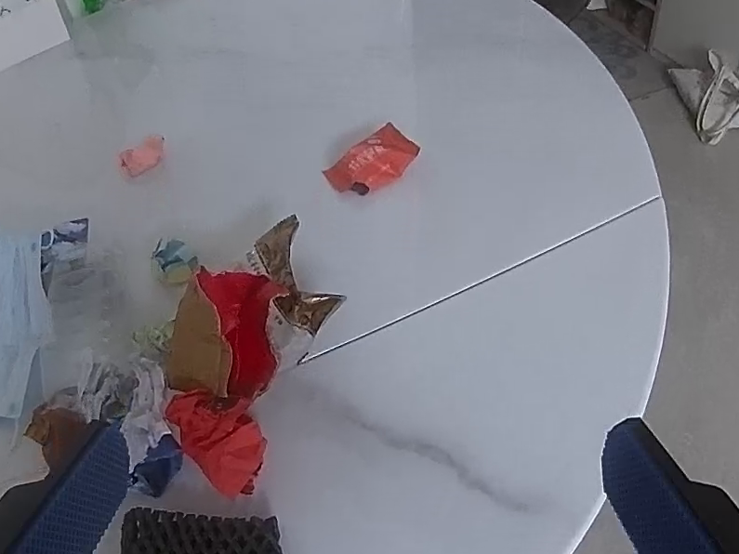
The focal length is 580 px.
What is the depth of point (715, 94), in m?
1.59
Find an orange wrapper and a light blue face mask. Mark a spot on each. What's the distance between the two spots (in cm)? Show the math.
Orange wrapper: at (377, 162), depth ≈ 47.2 cm
Light blue face mask: at (6, 312), depth ≈ 43.0 cm
Offset in the image plane ≈ 34.7 cm
Depth offset = 47.2 - 43.0 = 4.2 cm
Distance = √(offset in the image plane² + depth offset²) = √(34.7² + 4.2²) = 35.0 cm
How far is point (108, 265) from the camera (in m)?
0.45
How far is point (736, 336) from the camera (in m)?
1.15
